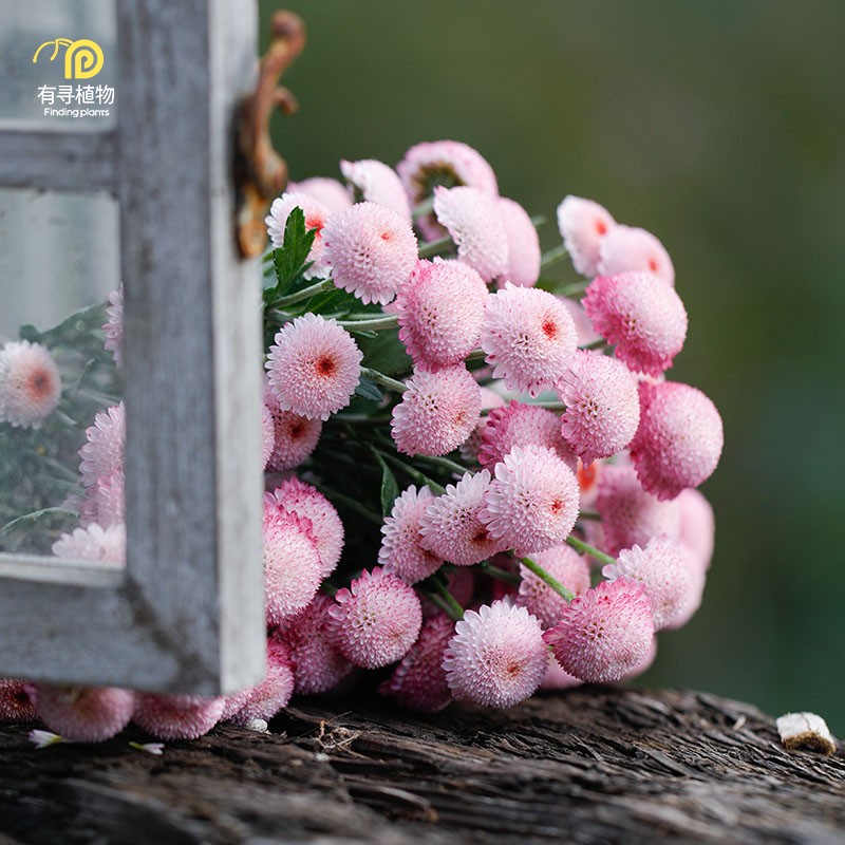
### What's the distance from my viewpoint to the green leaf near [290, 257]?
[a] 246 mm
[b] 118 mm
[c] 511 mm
[c] 511 mm

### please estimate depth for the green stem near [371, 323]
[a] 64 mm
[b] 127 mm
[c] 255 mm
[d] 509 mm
[d] 509 mm

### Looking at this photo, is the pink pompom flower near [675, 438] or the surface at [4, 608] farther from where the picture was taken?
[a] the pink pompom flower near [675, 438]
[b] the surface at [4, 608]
[a] the pink pompom flower near [675, 438]

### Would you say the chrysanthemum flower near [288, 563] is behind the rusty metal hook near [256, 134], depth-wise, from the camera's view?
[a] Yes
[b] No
[a] Yes

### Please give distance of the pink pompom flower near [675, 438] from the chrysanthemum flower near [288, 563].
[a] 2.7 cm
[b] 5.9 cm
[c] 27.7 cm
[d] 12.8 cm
[d] 12.8 cm

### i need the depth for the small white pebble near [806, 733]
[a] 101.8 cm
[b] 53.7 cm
[b] 53.7 cm

